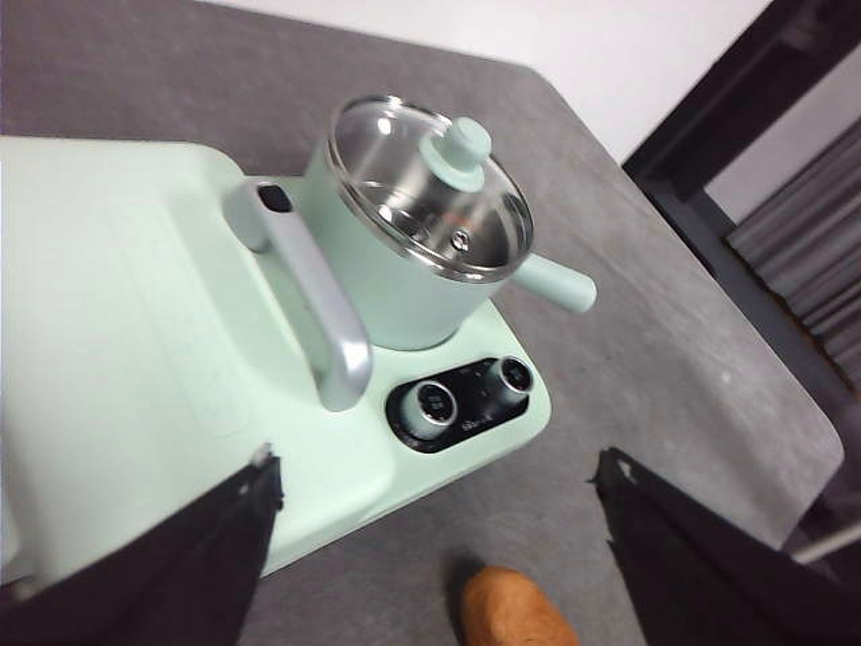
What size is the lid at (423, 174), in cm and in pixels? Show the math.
True size ≈ 15.5 cm
Opposite edges: (351, 102), (516, 268)
Size in pixels = √((516 − 351)² + (268 − 102)²) = 234 px
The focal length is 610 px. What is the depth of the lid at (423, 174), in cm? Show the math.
Depth = focal length × true size / size in pixels = 610 × 15.5 / 234 = 40.4 cm
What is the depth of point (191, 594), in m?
0.088
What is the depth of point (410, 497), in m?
0.375
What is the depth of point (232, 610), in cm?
10.1
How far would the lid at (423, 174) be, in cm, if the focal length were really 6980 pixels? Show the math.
Depth = focal length × true size / size in pixels = 6980 × 15.5 / 234 = 462.4 cm
